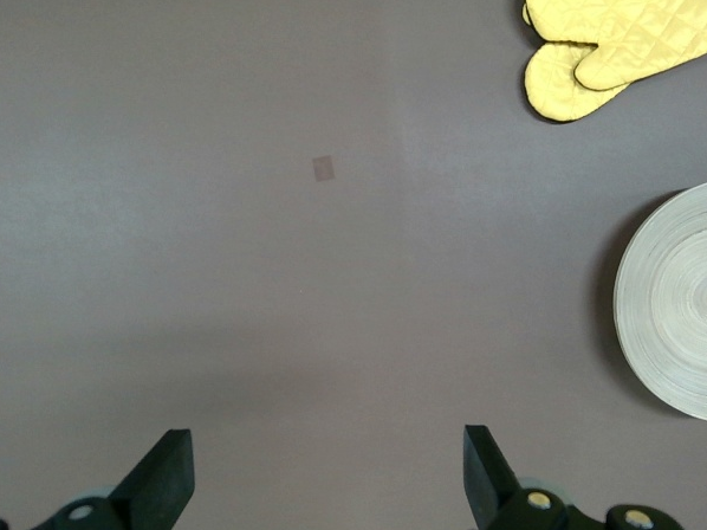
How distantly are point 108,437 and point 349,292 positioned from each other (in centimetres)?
36.9

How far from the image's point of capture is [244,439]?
0.60 m

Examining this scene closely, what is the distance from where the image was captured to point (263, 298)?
1.926 ft

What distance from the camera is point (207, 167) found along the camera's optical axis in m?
0.58

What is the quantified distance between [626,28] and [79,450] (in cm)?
86.7

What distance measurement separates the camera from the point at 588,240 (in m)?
0.58

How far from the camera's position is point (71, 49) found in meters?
0.57

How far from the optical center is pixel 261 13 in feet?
1.86

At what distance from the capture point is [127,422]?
59.9cm

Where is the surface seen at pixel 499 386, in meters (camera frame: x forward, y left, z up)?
(0.591, -0.190, -0.157)

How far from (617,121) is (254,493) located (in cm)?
67.1

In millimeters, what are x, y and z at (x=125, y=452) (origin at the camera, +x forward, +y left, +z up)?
(601, 299, -246)

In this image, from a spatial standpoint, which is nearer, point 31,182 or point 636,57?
point 636,57

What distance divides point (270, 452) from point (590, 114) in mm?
598

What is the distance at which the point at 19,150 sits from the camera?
581mm

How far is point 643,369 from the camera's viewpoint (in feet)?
1.82

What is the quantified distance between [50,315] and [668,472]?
0.84 meters

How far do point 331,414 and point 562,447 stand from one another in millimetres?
306

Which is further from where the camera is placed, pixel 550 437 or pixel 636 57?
pixel 550 437

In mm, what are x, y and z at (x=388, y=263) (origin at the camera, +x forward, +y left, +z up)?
(583, -44, 2)
